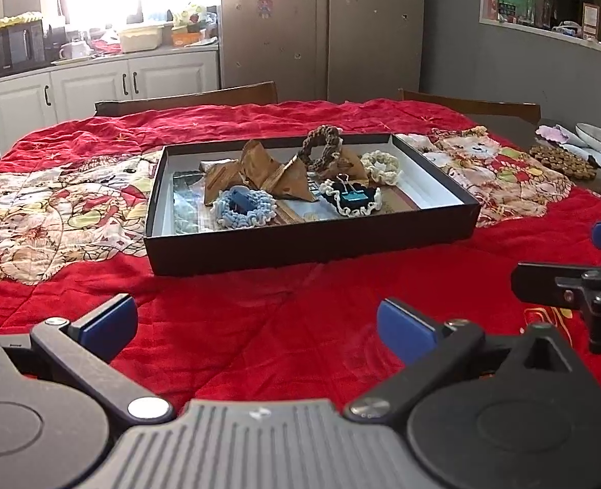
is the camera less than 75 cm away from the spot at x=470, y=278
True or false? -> True
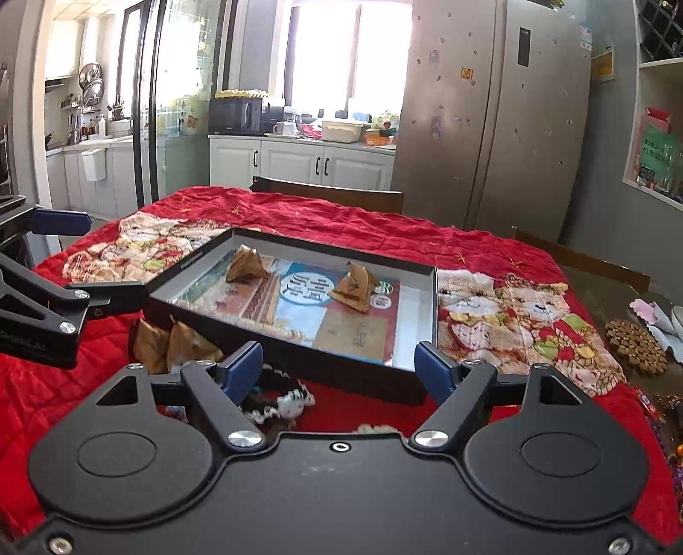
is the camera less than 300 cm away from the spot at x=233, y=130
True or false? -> True
